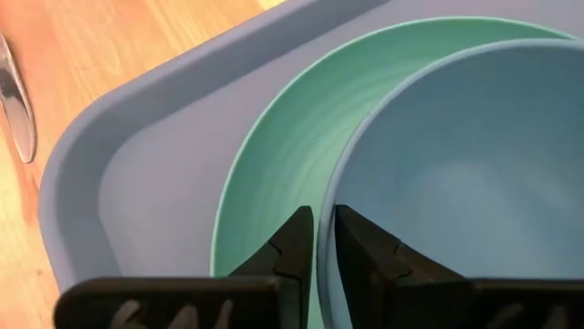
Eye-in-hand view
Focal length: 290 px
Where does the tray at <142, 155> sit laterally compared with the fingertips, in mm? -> left by 105
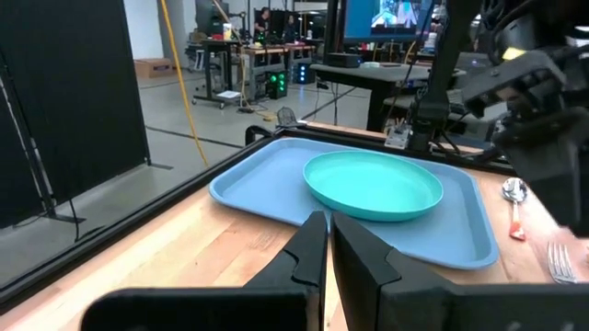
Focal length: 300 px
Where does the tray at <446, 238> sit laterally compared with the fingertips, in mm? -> right by 210
